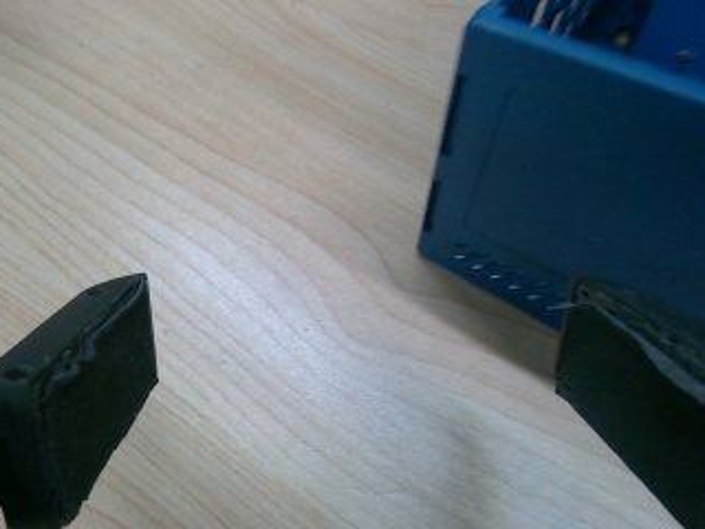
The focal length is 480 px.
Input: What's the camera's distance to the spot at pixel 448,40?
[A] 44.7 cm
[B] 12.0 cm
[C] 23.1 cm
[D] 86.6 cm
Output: C
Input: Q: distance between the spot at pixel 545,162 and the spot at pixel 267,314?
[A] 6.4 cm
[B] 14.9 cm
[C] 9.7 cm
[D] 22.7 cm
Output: C
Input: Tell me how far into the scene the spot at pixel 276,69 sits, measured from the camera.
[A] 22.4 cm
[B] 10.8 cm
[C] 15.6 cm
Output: A
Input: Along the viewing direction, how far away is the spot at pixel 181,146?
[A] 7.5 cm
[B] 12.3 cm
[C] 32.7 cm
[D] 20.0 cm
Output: D
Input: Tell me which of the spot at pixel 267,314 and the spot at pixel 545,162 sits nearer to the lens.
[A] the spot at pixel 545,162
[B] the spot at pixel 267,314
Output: A
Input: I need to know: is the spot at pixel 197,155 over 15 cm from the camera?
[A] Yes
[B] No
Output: A
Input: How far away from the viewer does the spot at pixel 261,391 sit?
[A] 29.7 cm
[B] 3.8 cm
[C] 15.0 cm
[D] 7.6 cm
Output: C
